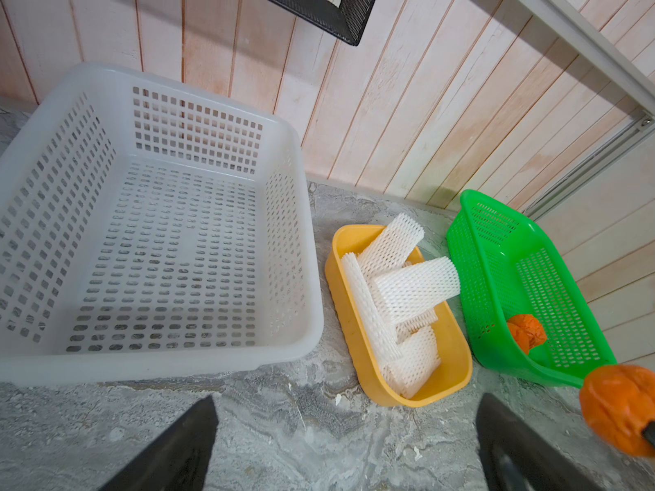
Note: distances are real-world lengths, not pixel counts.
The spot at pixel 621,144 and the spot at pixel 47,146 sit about ninety-nine centimetres from each other.
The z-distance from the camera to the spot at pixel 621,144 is fifty-nine centimetres.
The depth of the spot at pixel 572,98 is fifty-three centimetres.
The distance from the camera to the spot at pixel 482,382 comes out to forty-two centimetres.
